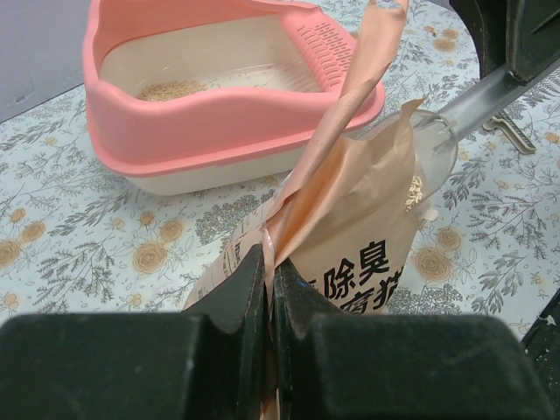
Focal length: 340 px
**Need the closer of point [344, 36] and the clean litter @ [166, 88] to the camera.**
point [344, 36]

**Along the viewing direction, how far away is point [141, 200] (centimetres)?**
44.8

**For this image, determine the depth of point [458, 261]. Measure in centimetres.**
38.8

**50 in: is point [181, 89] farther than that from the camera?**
Nope.

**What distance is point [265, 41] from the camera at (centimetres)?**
54.7

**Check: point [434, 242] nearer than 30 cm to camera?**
Nope.

